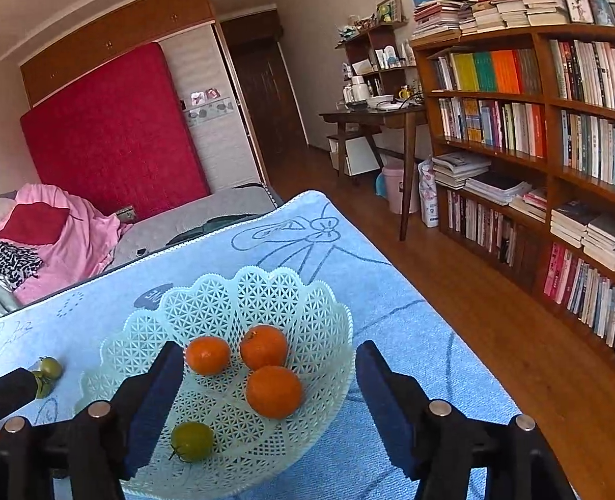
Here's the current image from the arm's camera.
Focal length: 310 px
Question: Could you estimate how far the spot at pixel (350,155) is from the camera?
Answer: That's 271.8 cm.

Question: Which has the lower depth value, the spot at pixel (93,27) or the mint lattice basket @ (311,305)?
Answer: The mint lattice basket @ (311,305).

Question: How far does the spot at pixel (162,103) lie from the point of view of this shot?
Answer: It's about 252.2 cm away.

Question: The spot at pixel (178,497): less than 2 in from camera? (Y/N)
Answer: N

